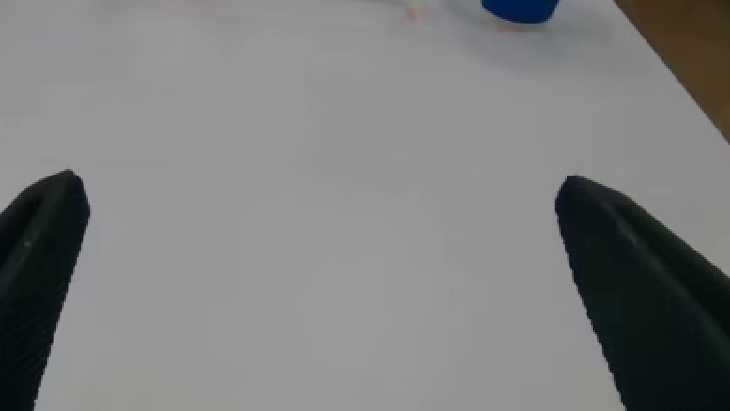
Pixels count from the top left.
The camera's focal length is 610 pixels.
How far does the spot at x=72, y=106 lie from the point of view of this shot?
around 0.354 m
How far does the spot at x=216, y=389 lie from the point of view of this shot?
around 0.238 m
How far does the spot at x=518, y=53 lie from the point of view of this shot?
around 0.491 m
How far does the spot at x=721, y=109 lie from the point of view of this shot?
around 2.033 m
